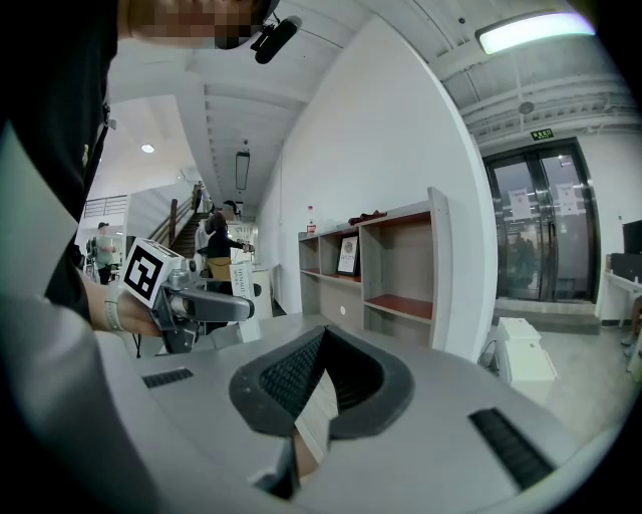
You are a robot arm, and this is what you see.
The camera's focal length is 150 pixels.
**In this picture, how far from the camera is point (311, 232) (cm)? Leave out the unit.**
105.2

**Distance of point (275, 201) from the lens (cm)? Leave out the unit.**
226.2

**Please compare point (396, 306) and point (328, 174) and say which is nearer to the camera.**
point (396, 306)

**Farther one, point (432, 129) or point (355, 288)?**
point (355, 288)

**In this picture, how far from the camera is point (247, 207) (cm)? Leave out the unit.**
385.8

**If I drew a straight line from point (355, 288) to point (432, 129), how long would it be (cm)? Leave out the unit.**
75.7

